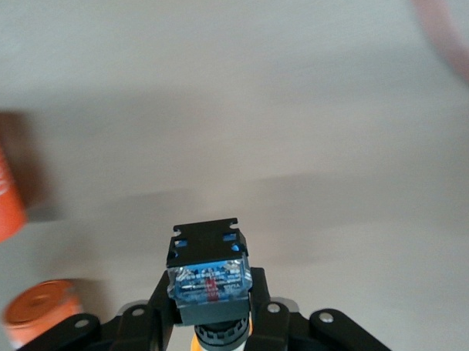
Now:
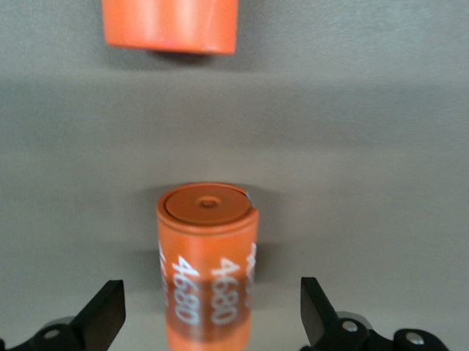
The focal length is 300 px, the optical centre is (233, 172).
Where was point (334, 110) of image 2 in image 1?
[120, 229]
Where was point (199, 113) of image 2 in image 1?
[37, 242]
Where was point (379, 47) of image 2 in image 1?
[133, 193]
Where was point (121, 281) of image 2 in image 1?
on the gripper
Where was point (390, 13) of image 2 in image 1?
[131, 175]
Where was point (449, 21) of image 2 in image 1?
[171, 173]
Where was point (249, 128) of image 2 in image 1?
[71, 246]
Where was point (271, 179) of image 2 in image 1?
[96, 271]
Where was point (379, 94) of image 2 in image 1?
[145, 217]
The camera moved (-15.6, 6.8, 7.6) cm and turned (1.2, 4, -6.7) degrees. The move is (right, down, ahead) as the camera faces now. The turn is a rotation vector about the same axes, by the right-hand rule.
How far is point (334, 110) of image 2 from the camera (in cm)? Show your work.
Same point in image 1: (120, 229)
Lens distortion: small
Corrected for the turn = (120, 229) rotated by (-1.2, -4, 6.7) degrees = (88, 222)
Shift in x = 88 - 334 = -246 px
Pixels from centre = 88 - 233 = -145 px
Depth = (focal length * move right - pixels from centre * move ahead) / shift = (300 * (-15.6) - (-145) * 7.6) / (-246) = (-4680 - (-1102)) / (-246) = -3578 / (-246) = 14.5 cm
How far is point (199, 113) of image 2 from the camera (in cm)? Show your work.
Same point in image 1: (37, 242)
Lens distortion: small
Corrected for the turn = (37, 242) rotated by (-1.2, -4, 6.7) degrees = (-3, 226)
Shift in x = -3 - 199 = -202 px
Pixels from centre = -3 - 233 = -236 px
Depth = (focal length * move right - pixels from centre * move ahead) / shift = (300 * (-15.6) - (-236) * 7.6) / (-202) = (-4680 - (-1793.6)) / (-202) = -2886.4 / (-202) = 14.3 cm
